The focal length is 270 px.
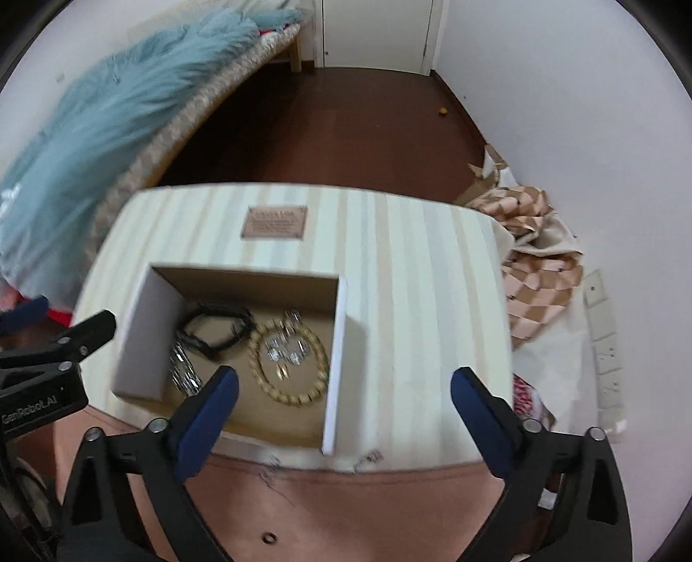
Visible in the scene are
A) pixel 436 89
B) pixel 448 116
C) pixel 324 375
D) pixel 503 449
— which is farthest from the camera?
pixel 436 89

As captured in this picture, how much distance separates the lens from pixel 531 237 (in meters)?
0.533

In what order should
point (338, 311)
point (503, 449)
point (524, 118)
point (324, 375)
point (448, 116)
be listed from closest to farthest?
point (503, 449), point (338, 311), point (324, 375), point (524, 118), point (448, 116)

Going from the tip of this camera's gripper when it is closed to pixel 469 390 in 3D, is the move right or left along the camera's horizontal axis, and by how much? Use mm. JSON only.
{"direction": "right", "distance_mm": 47}

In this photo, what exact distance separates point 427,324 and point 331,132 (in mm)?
1169

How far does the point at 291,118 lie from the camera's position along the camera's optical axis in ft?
3.818

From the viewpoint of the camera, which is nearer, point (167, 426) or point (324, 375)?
point (167, 426)

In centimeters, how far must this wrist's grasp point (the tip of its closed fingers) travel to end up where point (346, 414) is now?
10.7

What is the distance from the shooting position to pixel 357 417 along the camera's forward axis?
212mm

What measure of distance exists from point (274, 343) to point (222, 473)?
0.449 feet

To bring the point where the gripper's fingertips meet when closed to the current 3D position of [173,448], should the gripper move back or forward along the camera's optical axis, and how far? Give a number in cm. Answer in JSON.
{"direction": "back", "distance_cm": 7.3}

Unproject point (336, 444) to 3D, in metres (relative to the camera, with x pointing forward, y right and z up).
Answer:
(0.202, -0.007, -0.128)

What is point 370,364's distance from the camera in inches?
9.14

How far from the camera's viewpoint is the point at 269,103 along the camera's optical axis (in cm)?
126.2

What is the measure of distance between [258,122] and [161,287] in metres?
1.337

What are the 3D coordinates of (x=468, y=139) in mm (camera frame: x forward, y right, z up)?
(1140, 665, 828)

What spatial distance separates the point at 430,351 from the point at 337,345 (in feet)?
0.370

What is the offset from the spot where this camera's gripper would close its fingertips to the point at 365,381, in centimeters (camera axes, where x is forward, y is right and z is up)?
(9.7, 1.8, -4.0)

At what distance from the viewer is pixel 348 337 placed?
0.242m

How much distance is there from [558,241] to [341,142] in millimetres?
954

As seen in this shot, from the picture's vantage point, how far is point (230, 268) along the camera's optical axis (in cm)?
19.1

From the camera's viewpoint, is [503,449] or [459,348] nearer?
[503,449]

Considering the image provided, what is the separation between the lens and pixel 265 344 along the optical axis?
0.768 ft

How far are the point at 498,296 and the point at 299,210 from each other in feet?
0.817

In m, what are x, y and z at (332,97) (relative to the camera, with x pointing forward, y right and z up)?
(1.286, -0.071, 1.186)

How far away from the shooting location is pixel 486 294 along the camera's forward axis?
0.862 feet

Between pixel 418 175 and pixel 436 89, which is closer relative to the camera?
pixel 418 175
